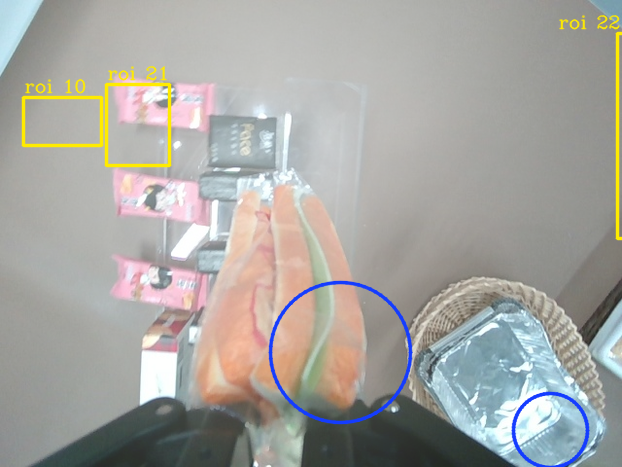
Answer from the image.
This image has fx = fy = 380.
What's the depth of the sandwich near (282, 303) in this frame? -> 118 mm
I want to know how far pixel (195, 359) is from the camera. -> 112 mm
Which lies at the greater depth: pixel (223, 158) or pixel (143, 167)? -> pixel (143, 167)
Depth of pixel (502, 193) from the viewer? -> 514 mm
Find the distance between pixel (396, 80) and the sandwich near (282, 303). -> 451 mm
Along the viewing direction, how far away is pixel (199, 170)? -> 503 mm
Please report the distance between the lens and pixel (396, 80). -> 492 mm
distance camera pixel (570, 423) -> 486 mm
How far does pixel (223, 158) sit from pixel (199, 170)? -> 134 mm
